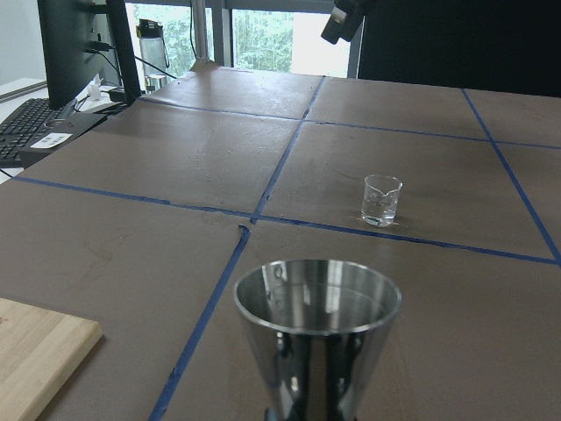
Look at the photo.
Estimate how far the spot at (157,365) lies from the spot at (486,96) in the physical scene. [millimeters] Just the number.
1095

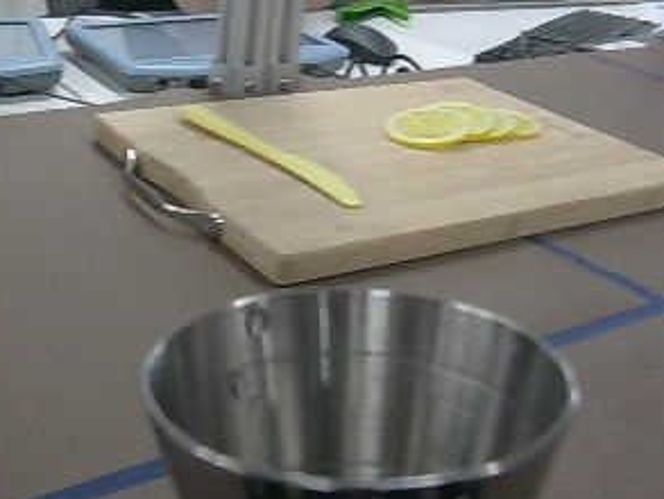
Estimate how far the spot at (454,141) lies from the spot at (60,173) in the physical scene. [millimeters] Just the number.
253

